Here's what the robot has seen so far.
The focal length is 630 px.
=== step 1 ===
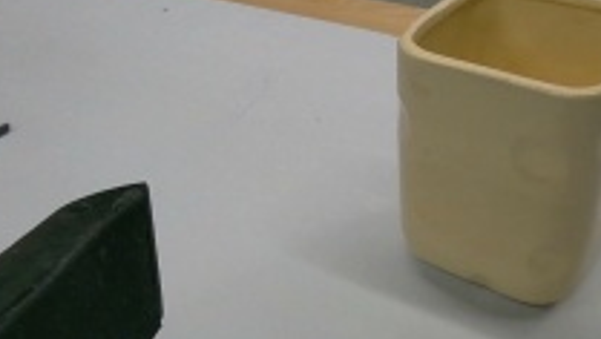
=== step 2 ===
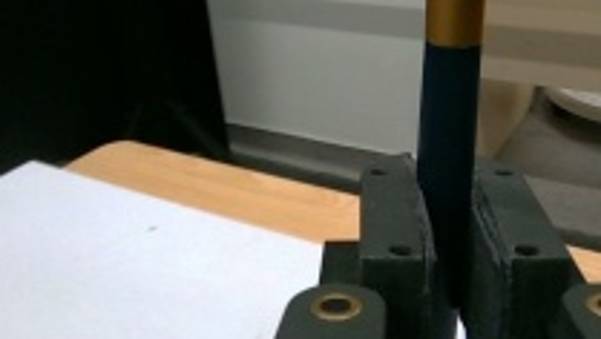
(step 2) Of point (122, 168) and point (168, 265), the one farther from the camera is point (122, 168).
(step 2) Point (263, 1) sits 1660 mm from the camera.
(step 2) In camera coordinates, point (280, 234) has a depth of 481 mm.
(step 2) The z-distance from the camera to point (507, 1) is 1337 mm.
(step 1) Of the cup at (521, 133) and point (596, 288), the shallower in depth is the cup at (521, 133).
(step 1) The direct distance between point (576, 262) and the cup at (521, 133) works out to 71 mm.
